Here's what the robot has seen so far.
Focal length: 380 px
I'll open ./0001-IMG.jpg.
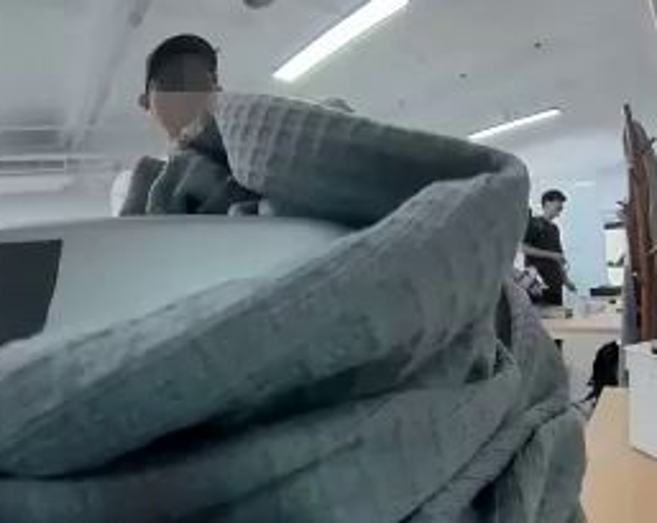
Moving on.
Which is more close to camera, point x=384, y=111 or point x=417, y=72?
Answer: point x=417, y=72
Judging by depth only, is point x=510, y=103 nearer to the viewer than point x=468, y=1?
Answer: nope
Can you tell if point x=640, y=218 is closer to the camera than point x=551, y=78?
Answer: yep
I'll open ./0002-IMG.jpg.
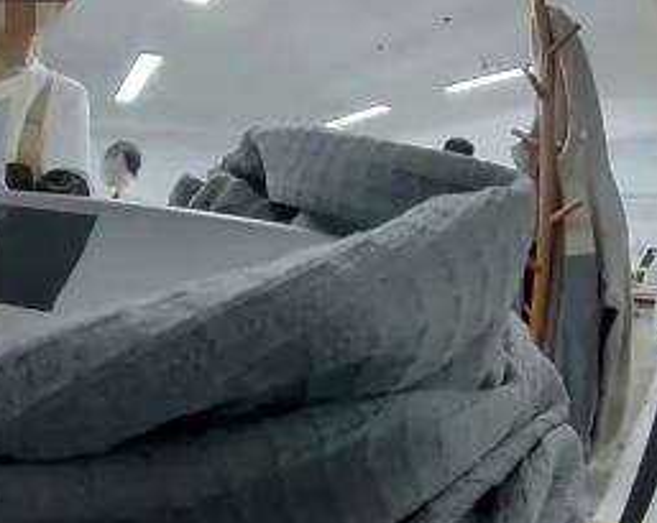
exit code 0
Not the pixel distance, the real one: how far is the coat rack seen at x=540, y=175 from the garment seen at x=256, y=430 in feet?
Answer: 3.0
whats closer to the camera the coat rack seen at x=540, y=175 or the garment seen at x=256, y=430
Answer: garment
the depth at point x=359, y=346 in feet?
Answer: 0.2
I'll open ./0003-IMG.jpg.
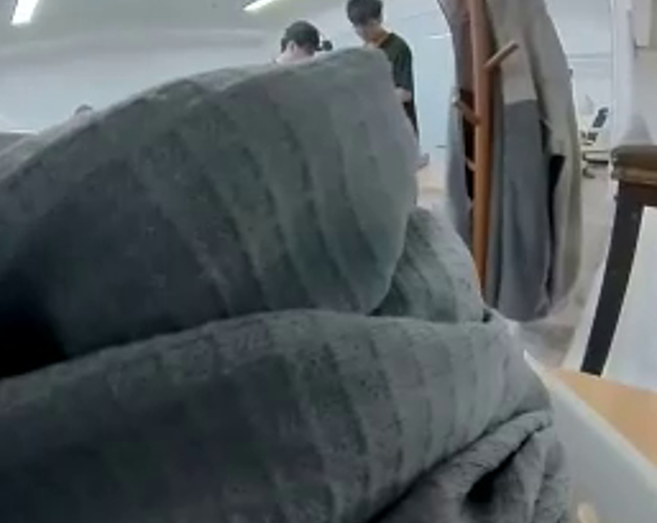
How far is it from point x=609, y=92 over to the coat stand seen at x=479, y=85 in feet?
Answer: 16.4
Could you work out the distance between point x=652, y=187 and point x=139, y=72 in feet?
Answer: 17.5
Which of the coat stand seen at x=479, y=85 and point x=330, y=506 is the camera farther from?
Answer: coat stand seen at x=479, y=85
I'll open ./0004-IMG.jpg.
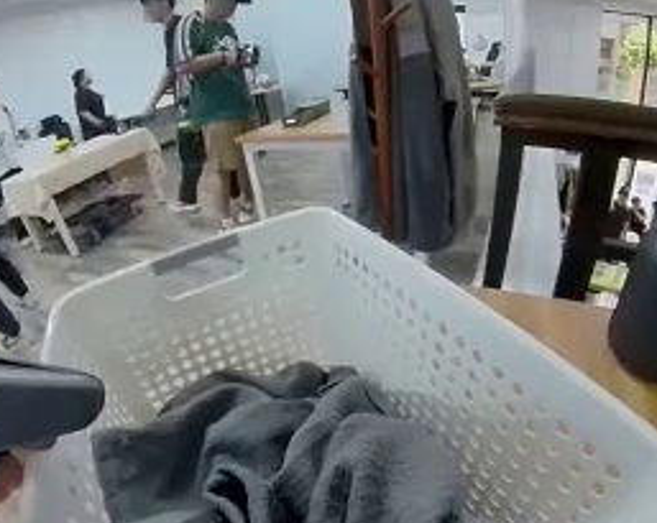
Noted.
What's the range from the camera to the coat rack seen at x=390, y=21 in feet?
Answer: 2.6
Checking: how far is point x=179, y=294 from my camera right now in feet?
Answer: 1.0
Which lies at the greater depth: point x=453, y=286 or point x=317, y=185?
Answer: point x=317, y=185
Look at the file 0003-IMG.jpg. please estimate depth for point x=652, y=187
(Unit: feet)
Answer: 1.4
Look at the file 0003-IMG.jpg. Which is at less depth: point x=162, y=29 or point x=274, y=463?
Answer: point x=274, y=463
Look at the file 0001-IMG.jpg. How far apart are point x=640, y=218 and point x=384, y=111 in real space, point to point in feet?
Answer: 16.0
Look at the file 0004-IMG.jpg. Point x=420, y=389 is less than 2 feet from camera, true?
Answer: yep
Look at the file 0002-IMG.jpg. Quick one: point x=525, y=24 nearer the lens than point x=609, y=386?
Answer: nope
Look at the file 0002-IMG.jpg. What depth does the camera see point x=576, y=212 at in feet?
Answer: 2.5
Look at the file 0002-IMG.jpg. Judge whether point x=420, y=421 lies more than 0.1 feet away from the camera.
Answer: yep
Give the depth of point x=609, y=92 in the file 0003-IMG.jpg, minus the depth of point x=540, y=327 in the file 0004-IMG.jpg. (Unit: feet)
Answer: 12.1
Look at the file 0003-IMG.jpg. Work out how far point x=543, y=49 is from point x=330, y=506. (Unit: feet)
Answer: 3.0
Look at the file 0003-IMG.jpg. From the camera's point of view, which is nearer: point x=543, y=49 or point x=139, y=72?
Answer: point x=543, y=49
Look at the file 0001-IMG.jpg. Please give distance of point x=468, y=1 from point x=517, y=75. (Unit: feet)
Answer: 5.8
